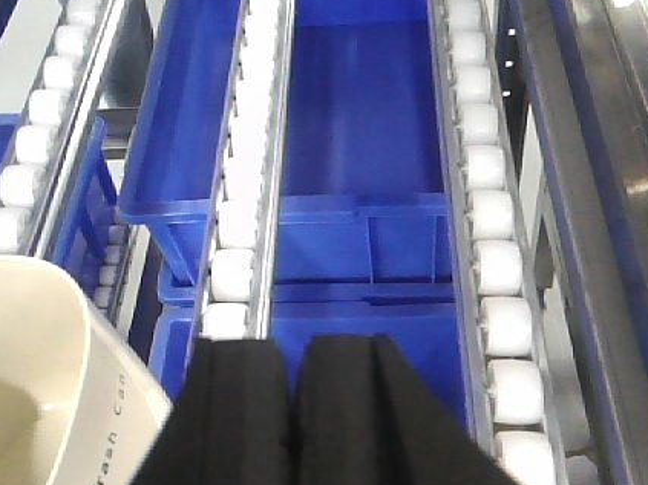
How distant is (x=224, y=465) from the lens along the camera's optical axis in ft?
0.279

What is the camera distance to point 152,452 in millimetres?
88

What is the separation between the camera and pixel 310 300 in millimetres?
787

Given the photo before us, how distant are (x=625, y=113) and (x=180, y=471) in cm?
43.3

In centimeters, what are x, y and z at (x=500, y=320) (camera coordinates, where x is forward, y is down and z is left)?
(40.8, 4.1, -9.2)

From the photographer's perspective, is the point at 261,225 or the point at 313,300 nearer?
the point at 261,225

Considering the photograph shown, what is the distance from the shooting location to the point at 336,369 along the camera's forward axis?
0.105 meters

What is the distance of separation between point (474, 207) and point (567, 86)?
132 millimetres

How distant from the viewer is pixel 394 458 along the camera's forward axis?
9.0 centimetres

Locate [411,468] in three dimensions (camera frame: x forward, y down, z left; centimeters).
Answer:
(8.4, 2.4, -0.9)

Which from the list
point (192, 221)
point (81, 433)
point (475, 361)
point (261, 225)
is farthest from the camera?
point (192, 221)

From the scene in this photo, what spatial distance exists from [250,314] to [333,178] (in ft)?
1.510

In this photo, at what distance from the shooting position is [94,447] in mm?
279

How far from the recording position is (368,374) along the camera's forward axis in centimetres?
10.5

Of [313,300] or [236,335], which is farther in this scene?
[313,300]

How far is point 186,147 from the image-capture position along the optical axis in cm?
88.8

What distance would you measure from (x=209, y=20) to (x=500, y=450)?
80.8 centimetres

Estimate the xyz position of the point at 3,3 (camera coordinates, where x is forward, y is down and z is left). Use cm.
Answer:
(60.0, -19.6, 26.2)

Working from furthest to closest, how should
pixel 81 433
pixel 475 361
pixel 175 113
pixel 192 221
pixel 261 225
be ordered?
pixel 175 113 > pixel 192 221 > pixel 261 225 > pixel 475 361 > pixel 81 433

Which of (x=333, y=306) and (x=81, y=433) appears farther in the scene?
(x=333, y=306)

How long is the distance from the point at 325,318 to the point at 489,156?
338mm

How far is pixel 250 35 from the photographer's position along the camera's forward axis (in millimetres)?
551

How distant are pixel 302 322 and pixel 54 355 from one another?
1.356 ft
